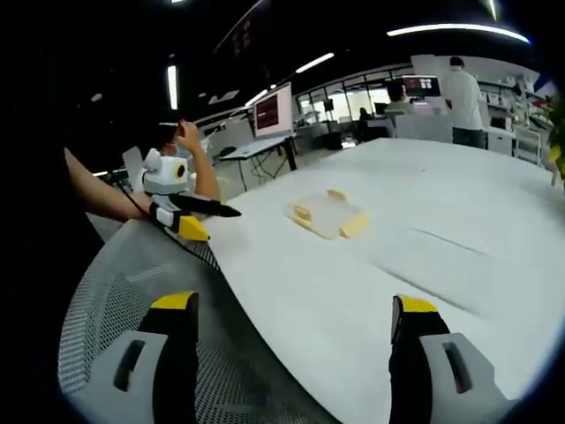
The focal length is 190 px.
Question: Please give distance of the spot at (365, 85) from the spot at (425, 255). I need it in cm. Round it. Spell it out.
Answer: Five hundred eighty-six centimetres.

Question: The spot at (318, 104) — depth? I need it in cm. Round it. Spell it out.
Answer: Five hundred five centimetres.

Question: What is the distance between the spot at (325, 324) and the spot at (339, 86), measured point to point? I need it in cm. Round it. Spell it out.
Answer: Six hundred six centimetres.

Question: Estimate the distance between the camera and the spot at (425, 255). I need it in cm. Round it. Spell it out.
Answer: Twenty-one centimetres.

